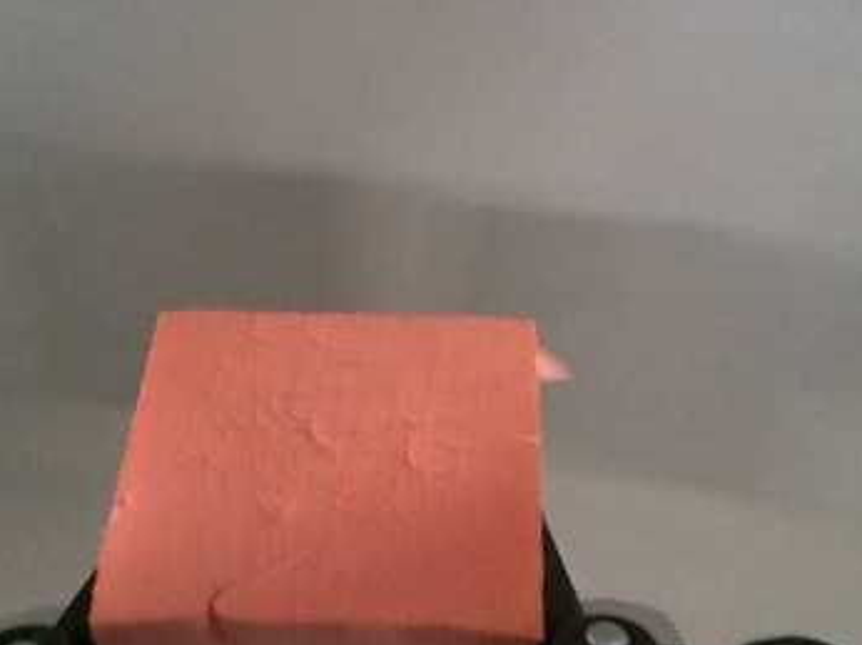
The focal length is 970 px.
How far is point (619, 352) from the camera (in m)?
0.25
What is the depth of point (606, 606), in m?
0.29
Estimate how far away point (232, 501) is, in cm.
13.8
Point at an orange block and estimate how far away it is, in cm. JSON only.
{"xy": [315, 613], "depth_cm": 12.5}
